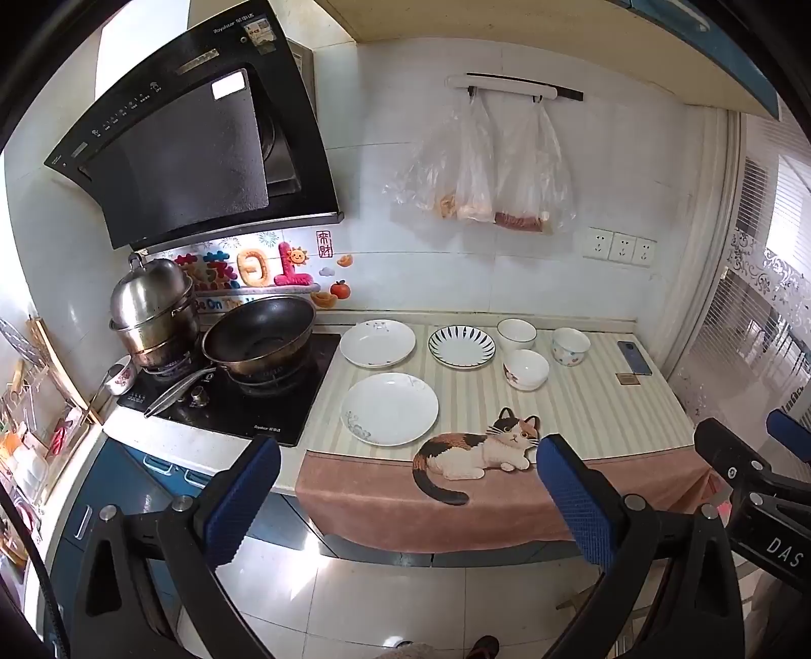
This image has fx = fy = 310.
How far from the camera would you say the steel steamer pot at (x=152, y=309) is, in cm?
Depth: 58 centimeters.
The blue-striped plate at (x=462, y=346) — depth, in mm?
814 millimeters or so.
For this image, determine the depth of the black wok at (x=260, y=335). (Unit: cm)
The depth is 76 centimeters.
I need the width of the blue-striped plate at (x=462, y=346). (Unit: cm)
Close to 18 centimeters.
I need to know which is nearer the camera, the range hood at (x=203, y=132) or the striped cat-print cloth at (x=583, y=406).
The range hood is closer.
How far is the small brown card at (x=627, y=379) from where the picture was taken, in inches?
The camera is 27 inches from the small brown card at (x=627, y=379).
